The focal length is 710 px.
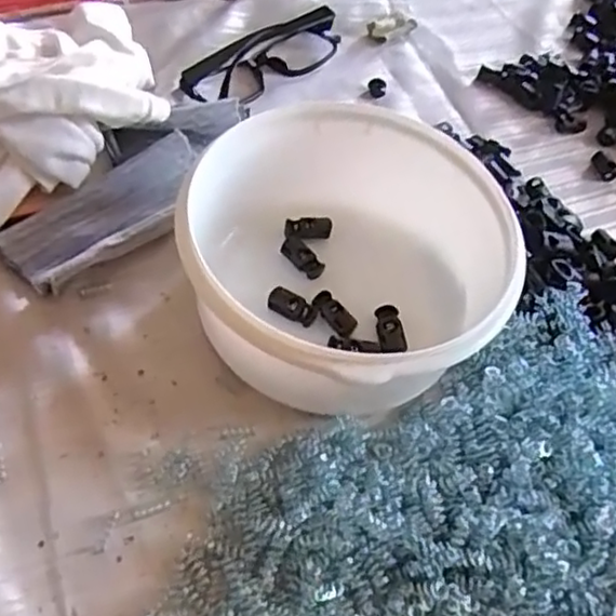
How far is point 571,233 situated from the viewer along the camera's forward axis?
0.42 m

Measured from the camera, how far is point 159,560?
1.020 feet

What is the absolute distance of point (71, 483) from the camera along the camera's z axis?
12.74 inches

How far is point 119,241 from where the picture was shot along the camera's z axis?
0.37 meters

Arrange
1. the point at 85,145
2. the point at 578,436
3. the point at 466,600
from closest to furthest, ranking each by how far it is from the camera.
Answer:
the point at 466,600 → the point at 578,436 → the point at 85,145

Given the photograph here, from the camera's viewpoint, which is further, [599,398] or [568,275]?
[568,275]

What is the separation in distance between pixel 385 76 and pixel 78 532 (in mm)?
368

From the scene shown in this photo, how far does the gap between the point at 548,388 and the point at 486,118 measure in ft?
0.75

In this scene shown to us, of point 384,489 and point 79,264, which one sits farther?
point 79,264

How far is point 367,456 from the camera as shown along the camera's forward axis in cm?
33.9

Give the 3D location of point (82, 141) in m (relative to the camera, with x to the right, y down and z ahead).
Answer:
(-0.126, -0.094, 0.383)

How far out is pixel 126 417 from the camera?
13.53 inches

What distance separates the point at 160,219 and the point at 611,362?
9.69 inches

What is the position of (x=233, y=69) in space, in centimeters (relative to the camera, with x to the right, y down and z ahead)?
(-5.3, -16.8, 48.6)

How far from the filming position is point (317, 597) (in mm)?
303

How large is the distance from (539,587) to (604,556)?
0.107ft

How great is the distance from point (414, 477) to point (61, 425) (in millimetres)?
167

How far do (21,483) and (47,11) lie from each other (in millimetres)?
375

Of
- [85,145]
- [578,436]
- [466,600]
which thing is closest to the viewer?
[466,600]

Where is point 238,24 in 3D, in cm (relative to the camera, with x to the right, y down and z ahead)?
(-5.2, -21.0, 50.6)

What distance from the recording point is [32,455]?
12.89 inches

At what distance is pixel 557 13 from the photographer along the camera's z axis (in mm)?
593

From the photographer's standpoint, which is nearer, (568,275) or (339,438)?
(339,438)
